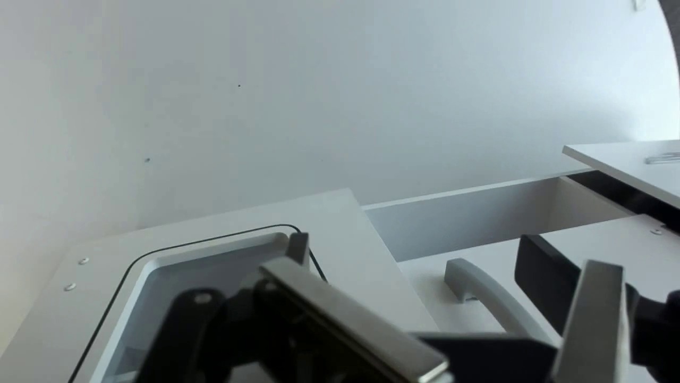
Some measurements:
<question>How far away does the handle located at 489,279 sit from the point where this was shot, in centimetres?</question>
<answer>24.4 centimetres</answer>
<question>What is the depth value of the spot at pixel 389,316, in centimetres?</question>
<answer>24.4 centimetres</answer>
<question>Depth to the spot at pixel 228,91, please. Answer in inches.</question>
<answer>15.3 inches</answer>
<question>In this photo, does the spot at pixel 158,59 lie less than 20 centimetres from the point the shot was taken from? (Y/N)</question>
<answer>N</answer>
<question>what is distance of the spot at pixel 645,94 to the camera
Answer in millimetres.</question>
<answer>512 millimetres</answer>
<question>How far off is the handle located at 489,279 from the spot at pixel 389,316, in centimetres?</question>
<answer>6.7 centimetres</answer>
